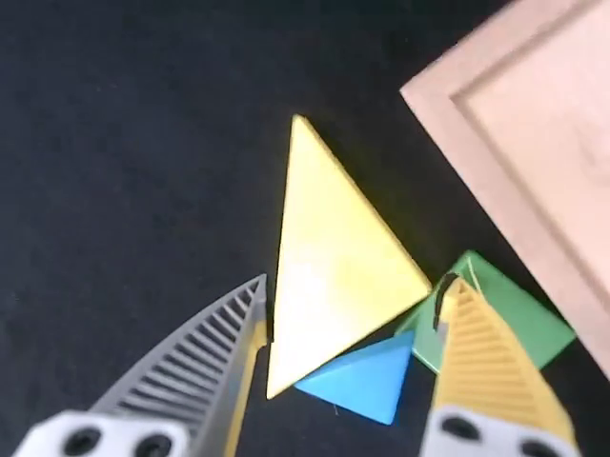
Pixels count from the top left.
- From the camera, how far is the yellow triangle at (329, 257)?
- 13.4 centimetres
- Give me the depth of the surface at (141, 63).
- 15.7 centimetres
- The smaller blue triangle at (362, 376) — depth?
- 14.0 centimetres
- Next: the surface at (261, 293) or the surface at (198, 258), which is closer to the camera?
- The surface at (261, 293)
